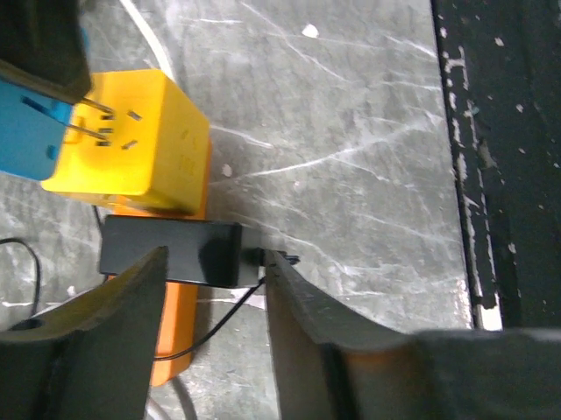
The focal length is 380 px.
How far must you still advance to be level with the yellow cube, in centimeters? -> roughly 3.9 cm
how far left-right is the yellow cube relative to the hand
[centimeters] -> left: 3.3 cm
